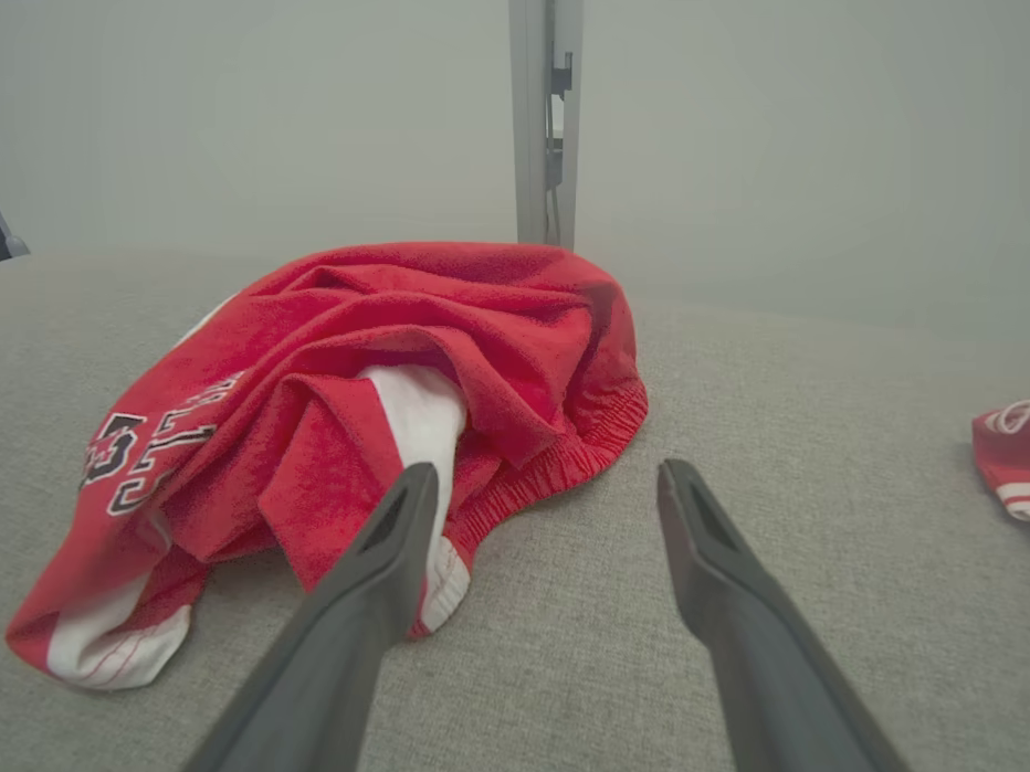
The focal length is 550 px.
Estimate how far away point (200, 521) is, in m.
0.15
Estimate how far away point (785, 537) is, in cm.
20.4
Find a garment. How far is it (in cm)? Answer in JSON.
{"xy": [363, 363], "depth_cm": 16.5}
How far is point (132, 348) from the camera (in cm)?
32.4
